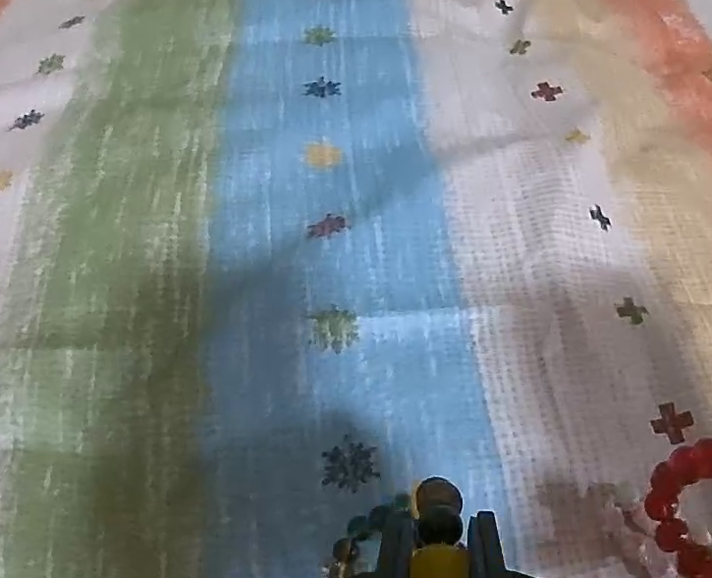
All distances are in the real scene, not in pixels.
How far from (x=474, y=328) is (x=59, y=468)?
0.612 ft

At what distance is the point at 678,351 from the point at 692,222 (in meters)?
0.10

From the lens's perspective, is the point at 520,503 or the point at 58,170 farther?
the point at 58,170

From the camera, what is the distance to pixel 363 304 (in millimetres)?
265

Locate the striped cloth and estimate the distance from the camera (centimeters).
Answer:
[134,291], 26.8 centimeters

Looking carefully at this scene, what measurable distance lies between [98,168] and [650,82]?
378 millimetres

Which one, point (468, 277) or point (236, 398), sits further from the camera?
point (468, 277)

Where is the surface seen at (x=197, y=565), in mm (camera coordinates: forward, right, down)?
(199, -61, 98)

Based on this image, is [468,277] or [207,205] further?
[207,205]

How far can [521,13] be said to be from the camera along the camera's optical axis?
1.405 ft

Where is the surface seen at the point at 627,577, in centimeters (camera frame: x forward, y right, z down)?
(19.7, 10.4, 11.0)

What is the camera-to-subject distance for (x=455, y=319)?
0.26m

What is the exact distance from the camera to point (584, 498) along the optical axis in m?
0.22

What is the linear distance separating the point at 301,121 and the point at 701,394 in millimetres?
257

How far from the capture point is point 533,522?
21.1 centimetres

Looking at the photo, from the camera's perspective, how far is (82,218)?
0.957 ft

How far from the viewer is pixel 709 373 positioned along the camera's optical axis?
25.1cm

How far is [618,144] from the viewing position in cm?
34.1
